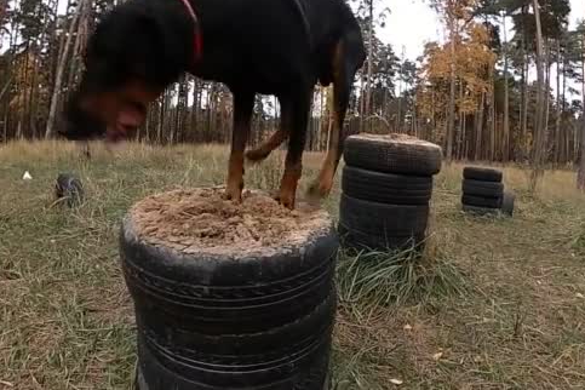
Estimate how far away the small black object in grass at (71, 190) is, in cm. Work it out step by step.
Endpoints: (69, 173), (69, 207)
Real size ≈ 34.3 cm
Apparent size = 207 − 173 = 34 px
Focal length ≈ 460 px
Depth = focal length × real size ÷ apparent size = 460 × 34.3 ÷ 34 = 464.1 cm
